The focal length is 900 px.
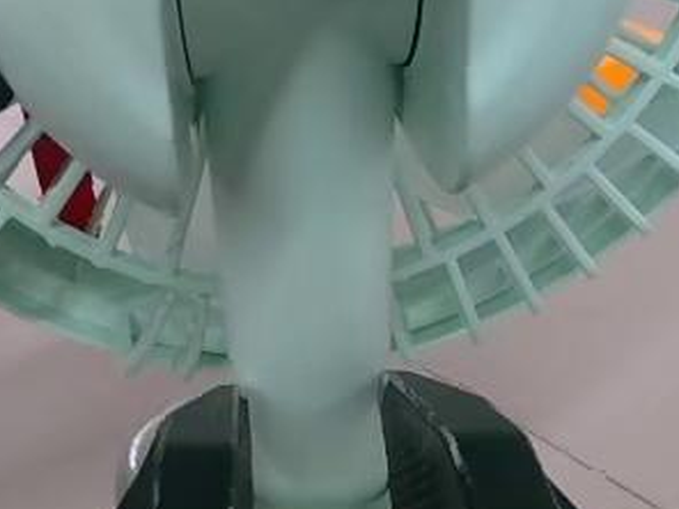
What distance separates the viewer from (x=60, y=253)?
0.12m

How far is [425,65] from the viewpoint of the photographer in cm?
7.5

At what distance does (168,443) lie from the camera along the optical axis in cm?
7.3

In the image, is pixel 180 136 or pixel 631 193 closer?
pixel 180 136

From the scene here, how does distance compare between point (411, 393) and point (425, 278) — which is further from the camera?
point (425, 278)

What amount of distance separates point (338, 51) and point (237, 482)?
0.04 metres

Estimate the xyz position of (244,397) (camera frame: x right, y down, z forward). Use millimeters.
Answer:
(-10, 15, 91)

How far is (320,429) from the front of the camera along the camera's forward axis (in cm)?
9.4

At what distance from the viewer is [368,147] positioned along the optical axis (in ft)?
0.27

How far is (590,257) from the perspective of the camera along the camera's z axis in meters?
0.13

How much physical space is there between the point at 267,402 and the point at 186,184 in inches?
1.31

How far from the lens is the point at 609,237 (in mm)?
128

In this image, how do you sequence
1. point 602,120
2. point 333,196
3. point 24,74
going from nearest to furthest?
1. point 24,74
2. point 333,196
3. point 602,120

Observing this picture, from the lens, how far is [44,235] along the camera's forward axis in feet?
0.38

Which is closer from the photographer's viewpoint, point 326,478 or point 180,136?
point 180,136

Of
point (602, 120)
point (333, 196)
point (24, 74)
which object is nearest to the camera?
point (24, 74)

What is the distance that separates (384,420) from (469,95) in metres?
0.04

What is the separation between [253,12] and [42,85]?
0.062ft

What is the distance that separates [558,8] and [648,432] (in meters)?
0.22

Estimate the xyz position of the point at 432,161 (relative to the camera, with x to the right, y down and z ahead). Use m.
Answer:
(0.008, -0.008, 0.078)

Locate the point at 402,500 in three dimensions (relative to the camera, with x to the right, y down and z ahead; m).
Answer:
(0.006, 0.025, 0.088)

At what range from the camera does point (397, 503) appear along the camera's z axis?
3.59 inches

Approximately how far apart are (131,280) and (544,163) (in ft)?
0.19
